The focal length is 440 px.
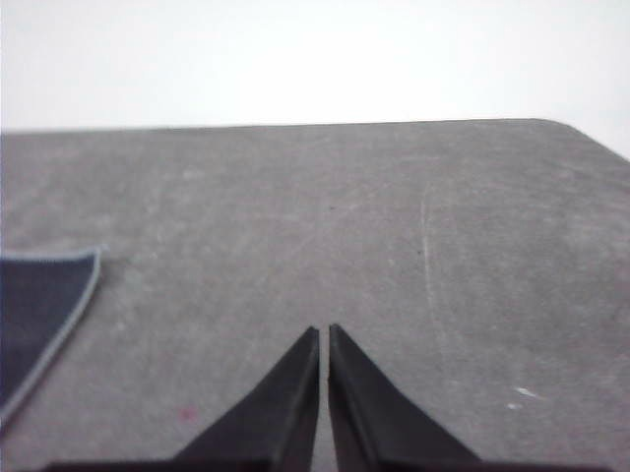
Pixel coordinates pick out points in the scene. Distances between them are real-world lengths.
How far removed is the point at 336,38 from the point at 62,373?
1.802 ft

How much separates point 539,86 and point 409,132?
0.21 meters

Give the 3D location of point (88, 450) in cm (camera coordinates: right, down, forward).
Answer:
(-12.3, 11.3, 23.3)

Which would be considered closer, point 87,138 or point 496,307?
point 496,307

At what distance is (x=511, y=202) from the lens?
1.534 feet

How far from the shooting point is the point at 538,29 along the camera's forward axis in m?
0.64

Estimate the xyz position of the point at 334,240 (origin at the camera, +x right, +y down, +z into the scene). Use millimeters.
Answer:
(10, 5, 408)

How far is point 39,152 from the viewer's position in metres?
0.61

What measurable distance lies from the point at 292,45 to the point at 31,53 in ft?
1.24

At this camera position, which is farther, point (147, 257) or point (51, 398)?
point (147, 257)

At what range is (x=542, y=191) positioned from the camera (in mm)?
488

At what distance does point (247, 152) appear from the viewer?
0.60 metres

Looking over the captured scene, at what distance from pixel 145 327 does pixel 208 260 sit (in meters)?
0.09

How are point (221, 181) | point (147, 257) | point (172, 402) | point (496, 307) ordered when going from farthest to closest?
point (221, 181) > point (147, 257) > point (496, 307) > point (172, 402)

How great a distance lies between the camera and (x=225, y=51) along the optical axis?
2.129ft

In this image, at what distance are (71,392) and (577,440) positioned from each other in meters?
0.28

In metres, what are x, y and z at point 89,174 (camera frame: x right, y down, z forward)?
(-0.288, -0.074, 0.551)

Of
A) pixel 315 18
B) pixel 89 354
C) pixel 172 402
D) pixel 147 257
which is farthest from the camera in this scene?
pixel 315 18

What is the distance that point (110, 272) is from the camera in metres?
0.37

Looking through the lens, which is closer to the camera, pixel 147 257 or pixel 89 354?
pixel 89 354

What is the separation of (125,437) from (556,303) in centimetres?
29.6

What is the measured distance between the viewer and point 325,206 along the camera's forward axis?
46.6 centimetres

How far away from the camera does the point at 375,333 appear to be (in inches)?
11.95
